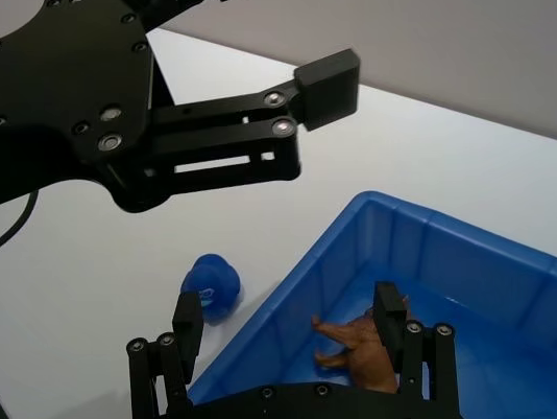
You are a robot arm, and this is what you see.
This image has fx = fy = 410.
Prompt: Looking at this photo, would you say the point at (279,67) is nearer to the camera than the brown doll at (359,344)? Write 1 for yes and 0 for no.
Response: 0

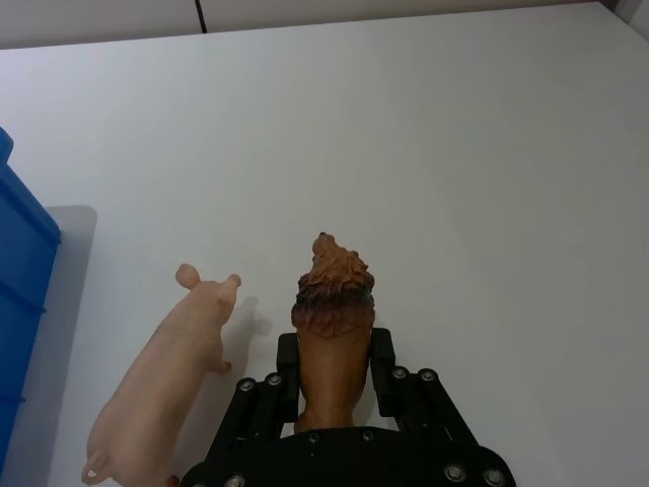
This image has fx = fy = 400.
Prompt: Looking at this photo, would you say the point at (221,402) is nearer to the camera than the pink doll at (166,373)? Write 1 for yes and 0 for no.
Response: 0

